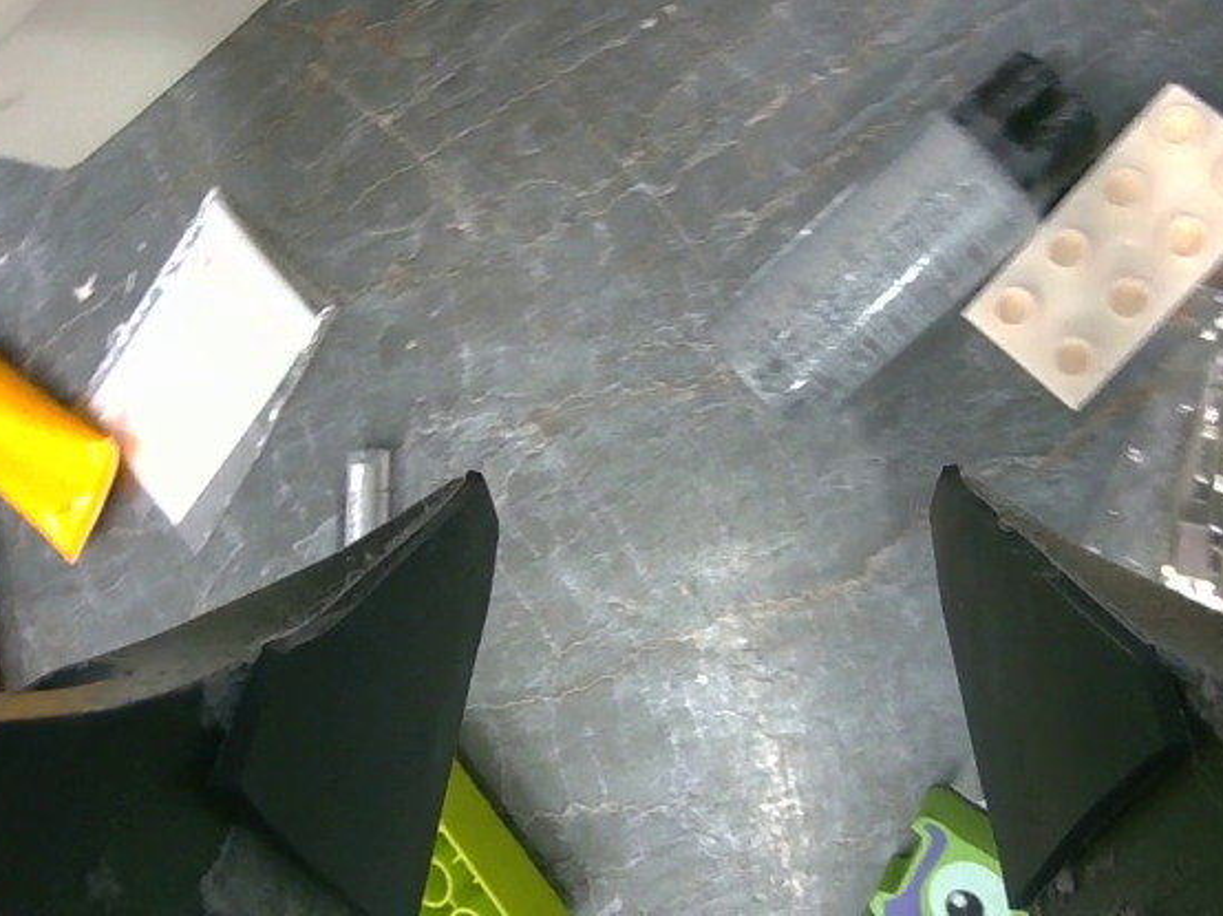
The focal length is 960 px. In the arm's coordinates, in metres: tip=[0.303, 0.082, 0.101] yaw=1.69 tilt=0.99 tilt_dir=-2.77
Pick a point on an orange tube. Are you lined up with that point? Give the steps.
Orange tube: at (47, 462)
Where the gripper would land if lowered straight down: (851, 477)
Error right in the picture: about -0.271 m
Error up in the picture: about 0.002 m
Picture right, in the arm's axes = (cos(yaw), sin(yaw)) = (cos(1.69), sin(1.69)) = (-0.119, 0.993)
Picture up, in the arm's axes = (-sin(yaw), cos(yaw)) = (-0.993, -0.119)
Move = error right * picture right + error up * picture up = -0.271 * (-0.119, 0.993) + 0.002 * (-0.993, -0.119) = (0.030, -0.269) m
Target = tip + move = (0.303, 0.082) + (0.030, -0.269) = (0.333, -0.187) m
Distance to move = sqrt(0.030^2 + (-0.269)^2) = 0.271 m
Lined up (within 0.02 m)? 0.271 >= 0.02, so no
